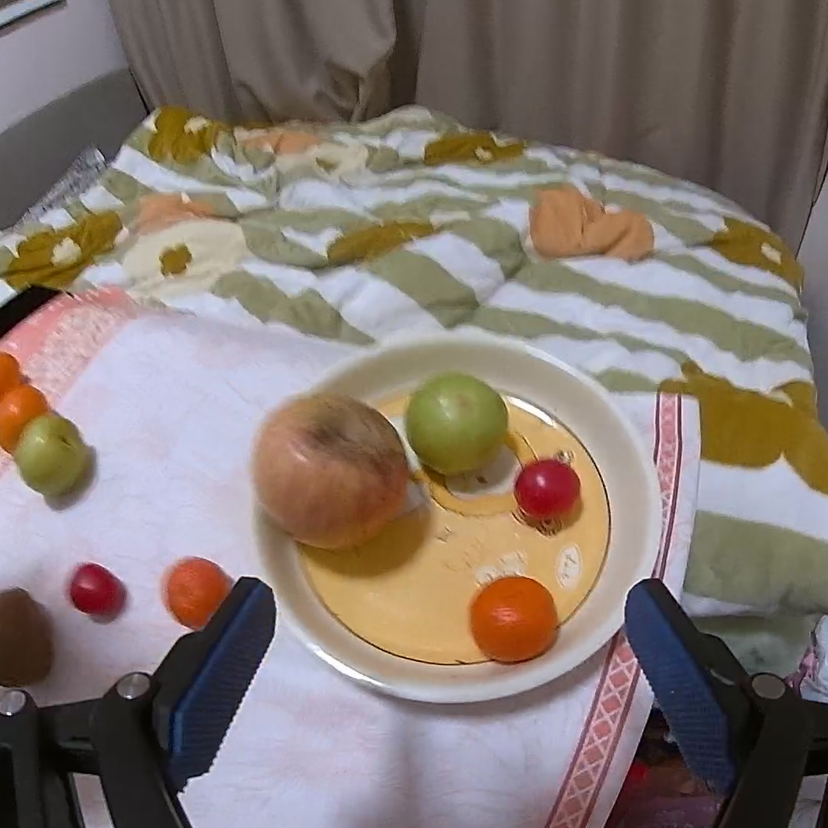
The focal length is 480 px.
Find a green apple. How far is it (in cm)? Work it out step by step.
Location: (455, 415)
Edges: (409, 401), (501, 447)
Size in pixels = √((501 − 409)² + (447 − 401)²) = 103 px
Physical size ≈ 4.9 cm
Distance from the camera = focal length × physical size / size in pixels = 480 × 4.9 / 103 = 22.8 cm
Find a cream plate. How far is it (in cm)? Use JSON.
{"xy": [516, 370], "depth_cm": 27.5}
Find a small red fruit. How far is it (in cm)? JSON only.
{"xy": [98, 593], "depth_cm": 20.2}
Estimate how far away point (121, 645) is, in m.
0.204
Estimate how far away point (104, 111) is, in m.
0.976
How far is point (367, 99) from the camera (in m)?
1.024
